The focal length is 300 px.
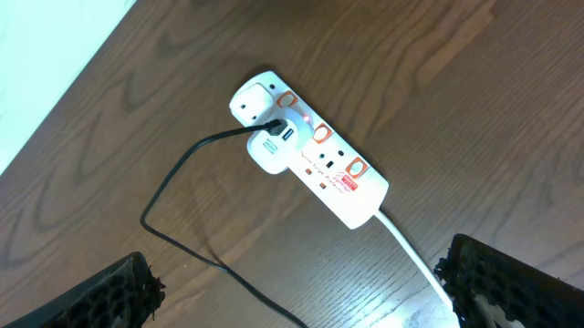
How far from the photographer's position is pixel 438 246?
32.9cm

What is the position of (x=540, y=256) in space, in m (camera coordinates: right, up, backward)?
(0.265, -0.099, -0.309)

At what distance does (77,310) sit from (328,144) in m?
0.285

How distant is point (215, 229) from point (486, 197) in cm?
32.0

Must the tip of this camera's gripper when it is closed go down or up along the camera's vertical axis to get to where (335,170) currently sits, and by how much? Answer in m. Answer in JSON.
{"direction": "up", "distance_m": 0.026}

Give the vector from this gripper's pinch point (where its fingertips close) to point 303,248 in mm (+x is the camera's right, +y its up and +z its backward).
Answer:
(18, -70, -266)

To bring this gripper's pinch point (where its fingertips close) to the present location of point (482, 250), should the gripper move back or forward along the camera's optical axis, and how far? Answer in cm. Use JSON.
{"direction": "back", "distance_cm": 1.8}

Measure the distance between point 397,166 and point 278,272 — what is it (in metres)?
0.193

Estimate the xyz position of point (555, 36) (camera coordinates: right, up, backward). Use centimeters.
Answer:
(27.5, 13.0, -30.3)

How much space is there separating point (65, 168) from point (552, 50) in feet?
2.059

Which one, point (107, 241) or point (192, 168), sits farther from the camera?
point (107, 241)

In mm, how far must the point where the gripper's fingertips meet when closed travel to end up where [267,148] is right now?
219

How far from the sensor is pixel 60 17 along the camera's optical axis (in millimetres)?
368

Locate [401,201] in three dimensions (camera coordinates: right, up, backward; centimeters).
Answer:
(12.7, -4.5, -33.6)

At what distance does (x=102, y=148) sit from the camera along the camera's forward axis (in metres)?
0.416

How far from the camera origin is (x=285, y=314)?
366 mm

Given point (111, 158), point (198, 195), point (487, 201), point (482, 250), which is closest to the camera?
point (482, 250)

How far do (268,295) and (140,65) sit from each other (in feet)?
1.149

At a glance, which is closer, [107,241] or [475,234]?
[475,234]

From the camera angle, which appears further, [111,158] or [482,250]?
[111,158]

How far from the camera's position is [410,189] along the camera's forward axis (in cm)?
33.4

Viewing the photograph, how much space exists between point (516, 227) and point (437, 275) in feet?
0.318

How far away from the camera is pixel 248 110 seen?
0.343 metres

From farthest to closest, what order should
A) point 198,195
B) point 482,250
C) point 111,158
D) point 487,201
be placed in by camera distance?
point 111,158 > point 198,195 > point 487,201 > point 482,250

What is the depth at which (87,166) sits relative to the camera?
423 millimetres

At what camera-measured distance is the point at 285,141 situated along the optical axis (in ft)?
0.996

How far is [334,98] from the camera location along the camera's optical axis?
35.0cm
